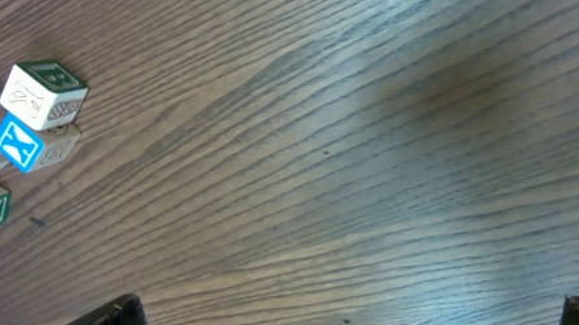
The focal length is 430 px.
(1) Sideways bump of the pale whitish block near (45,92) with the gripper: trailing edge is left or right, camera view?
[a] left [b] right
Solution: b
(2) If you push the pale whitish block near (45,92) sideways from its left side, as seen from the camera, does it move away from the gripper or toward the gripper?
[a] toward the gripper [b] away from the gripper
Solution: a
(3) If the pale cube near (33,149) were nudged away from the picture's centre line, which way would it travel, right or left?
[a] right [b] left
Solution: b
